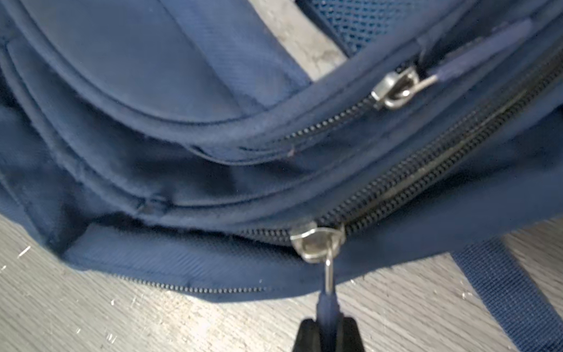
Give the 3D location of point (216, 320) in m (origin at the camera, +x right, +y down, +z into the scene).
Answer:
(-0.032, 0.071, 0.214)

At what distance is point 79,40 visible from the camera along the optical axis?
0.372ft

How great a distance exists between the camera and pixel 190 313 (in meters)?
0.219

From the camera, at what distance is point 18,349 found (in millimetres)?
259

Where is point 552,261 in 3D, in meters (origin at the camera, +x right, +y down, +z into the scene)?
(0.125, 0.037, 0.156)

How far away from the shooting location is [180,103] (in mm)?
98

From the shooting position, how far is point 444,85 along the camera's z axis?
8.4 centimetres

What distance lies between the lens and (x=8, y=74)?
0.153 meters

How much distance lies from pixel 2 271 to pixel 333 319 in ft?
0.845

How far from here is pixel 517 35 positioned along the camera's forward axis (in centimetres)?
7.7

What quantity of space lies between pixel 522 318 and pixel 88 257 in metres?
0.191

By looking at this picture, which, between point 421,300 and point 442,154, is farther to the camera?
point 421,300

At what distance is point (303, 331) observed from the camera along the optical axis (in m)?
0.085

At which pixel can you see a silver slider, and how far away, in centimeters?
[317, 240], 10.3 centimeters

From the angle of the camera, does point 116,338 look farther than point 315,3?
Yes

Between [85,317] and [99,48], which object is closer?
[99,48]
